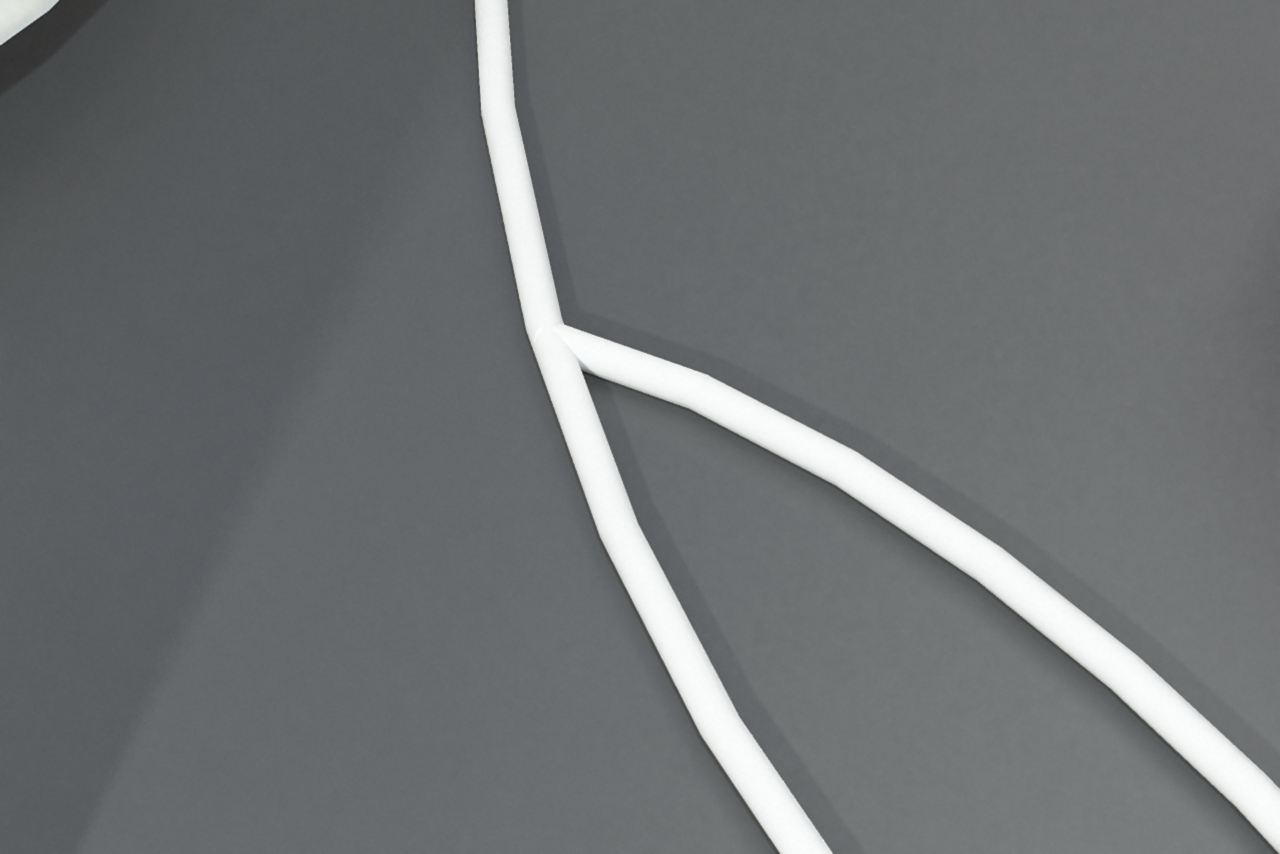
> Need the closer of point (159, 373) and point (1226, 791) to the camera.
point (1226, 791)
> How far does point (11, 582) lie from the point of view of this shot? Measure in inches.
17.5
> Please tell me the depth of point (1104, 73) as seen from the camera. Measure in inches.
20.4
